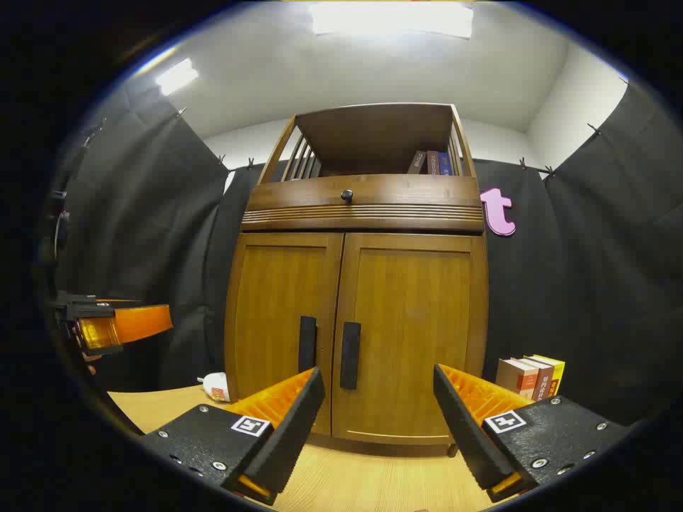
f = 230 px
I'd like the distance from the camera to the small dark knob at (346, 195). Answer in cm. 45.8 centimeters
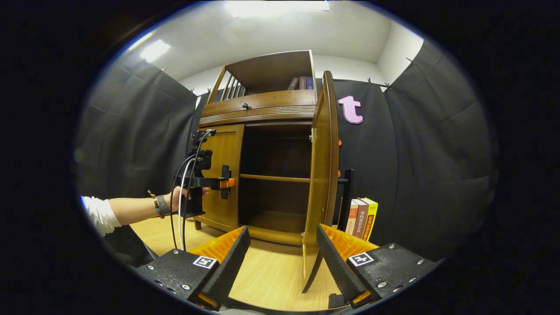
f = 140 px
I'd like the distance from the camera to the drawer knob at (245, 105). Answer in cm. 51.5 centimeters
